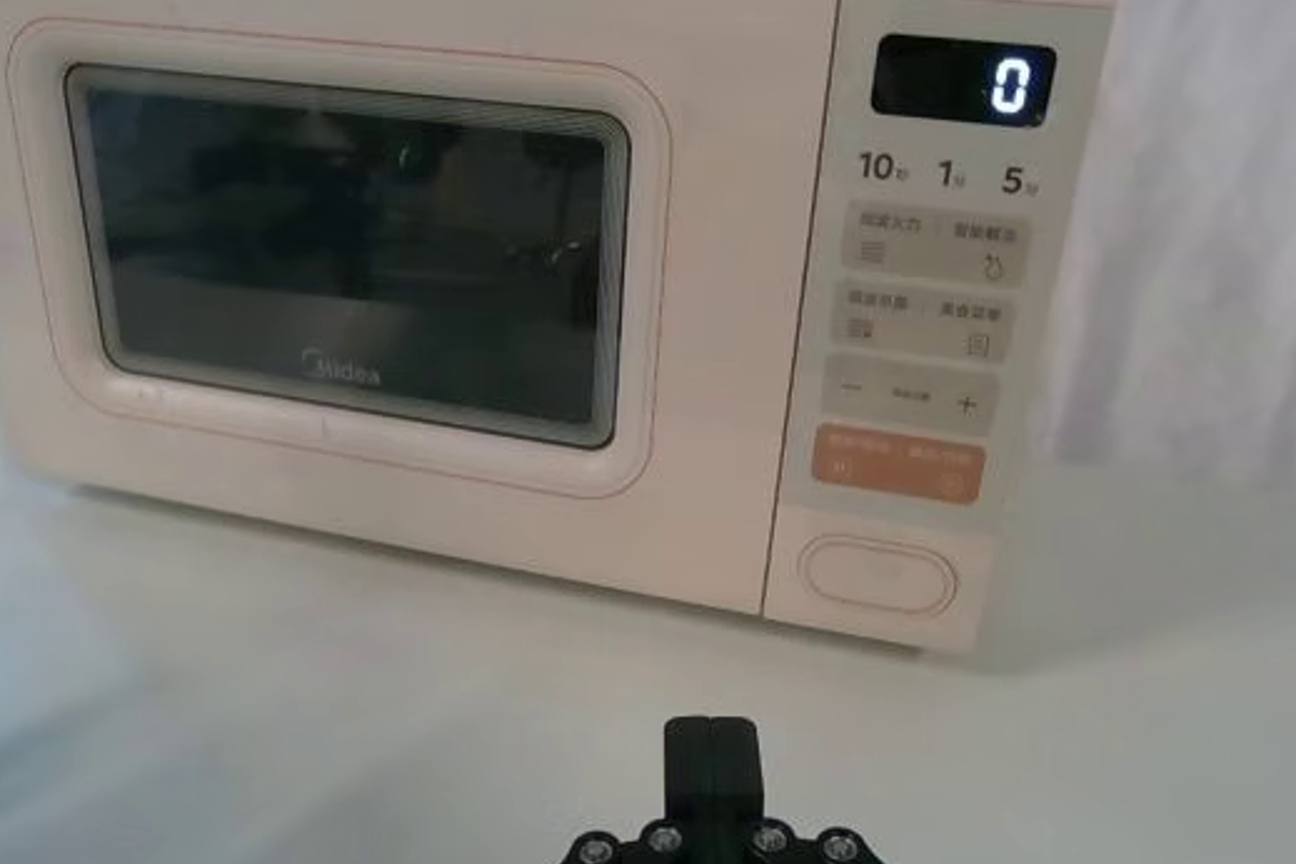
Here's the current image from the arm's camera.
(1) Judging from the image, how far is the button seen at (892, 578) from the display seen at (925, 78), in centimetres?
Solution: 17.8
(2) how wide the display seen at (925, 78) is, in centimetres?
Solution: 2.4
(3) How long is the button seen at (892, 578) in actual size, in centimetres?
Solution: 5.8
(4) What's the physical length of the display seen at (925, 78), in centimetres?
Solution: 5.2
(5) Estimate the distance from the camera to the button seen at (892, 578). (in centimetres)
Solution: 36.8
